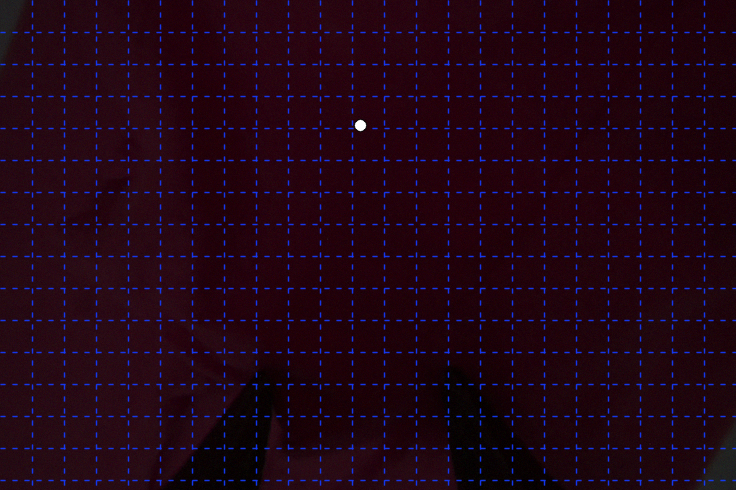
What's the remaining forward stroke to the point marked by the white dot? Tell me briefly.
25 mm.
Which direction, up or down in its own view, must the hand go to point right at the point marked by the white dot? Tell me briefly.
Should be up.
